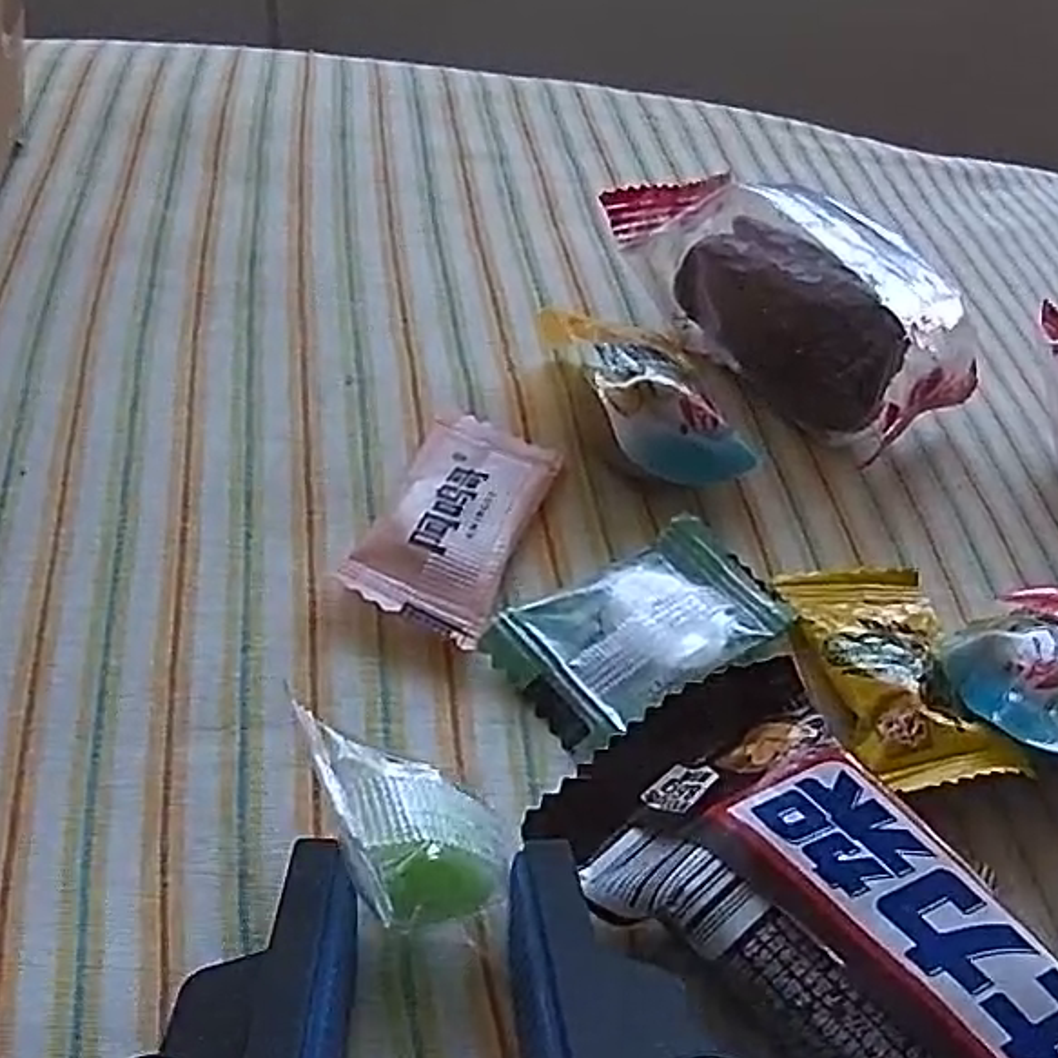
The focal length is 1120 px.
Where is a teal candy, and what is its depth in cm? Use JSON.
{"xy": [637, 636], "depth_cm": 15.3}
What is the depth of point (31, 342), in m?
0.181
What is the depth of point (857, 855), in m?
0.115
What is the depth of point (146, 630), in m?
0.146
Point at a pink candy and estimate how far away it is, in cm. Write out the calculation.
Pixel: (456, 527)
Edge pixels: (396, 495), (515, 553)
Size in pixels = sqrt((515 - 396)^2 + (553 - 495)^2) = 132 px
Actual size ≈ 2.0 cm
Depth = focal length * actual size / size in pixels = 1120 * 2.0 / 132 = 17.0 cm
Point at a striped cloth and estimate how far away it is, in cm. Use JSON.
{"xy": [129, 400], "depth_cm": 17.5}
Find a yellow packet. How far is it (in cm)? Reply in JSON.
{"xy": [891, 672], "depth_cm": 15.4}
